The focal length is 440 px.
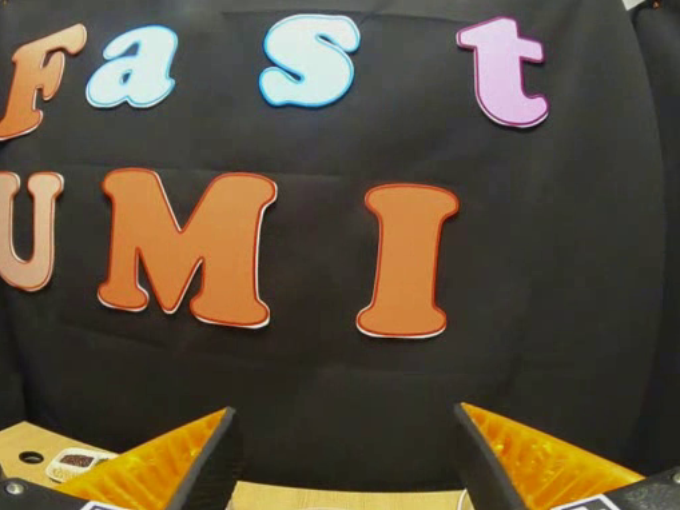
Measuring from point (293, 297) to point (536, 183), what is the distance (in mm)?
510

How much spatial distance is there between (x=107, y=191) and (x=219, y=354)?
17.08 inches

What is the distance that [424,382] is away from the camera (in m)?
0.752

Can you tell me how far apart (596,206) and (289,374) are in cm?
69.6

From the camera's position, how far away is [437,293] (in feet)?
2.460

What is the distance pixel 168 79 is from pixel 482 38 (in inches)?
25.90

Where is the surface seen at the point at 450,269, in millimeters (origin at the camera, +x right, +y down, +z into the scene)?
(197, 30, 748)

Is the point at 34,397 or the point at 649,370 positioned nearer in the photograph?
the point at 649,370

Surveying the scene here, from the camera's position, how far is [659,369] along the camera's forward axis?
690mm

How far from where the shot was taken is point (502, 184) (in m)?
0.741

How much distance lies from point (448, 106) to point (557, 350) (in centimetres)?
57.0

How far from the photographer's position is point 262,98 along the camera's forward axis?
75.8cm

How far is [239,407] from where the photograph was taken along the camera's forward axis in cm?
77.6

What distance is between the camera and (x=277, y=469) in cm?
77.4

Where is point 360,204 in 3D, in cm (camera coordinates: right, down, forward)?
(3.5, -9.9, 75.0)

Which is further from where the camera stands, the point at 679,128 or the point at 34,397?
the point at 34,397

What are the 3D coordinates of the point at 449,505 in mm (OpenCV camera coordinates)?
(198, 529, 650)

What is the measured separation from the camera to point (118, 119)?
0.781 m

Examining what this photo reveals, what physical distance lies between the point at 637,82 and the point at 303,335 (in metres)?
0.956

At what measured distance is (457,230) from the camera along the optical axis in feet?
2.448

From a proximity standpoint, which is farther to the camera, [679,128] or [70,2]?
[70,2]
